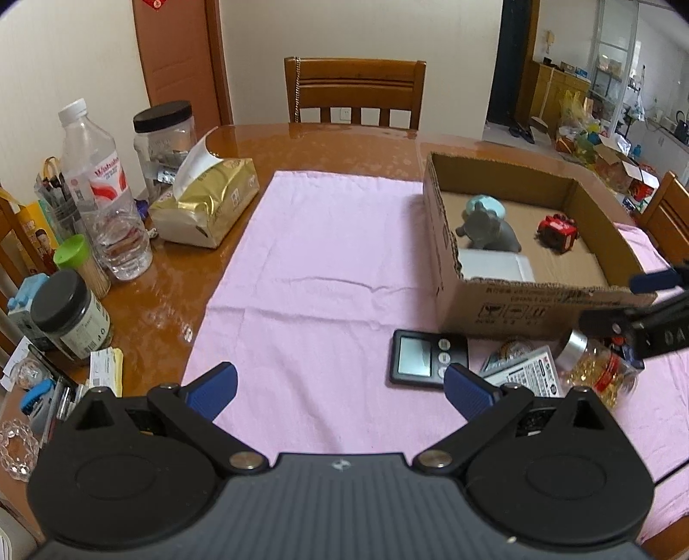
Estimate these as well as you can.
Distance of the surface at <529, 370> from the lens? Answer: 23.1 centimeters
What's the range from the camera to the surface at <331, 315>? Answer: 29.8 centimeters
The surface at <314, 299> — depth? Answer: 31.1 centimeters
Estimate the true distance between the surface at <412, 281> and the surface at <331, 315>. Answer: 9.4 centimeters
The surface at <314, 299> from the surface at <126, 191>, distance? Answer: 24.1 centimeters
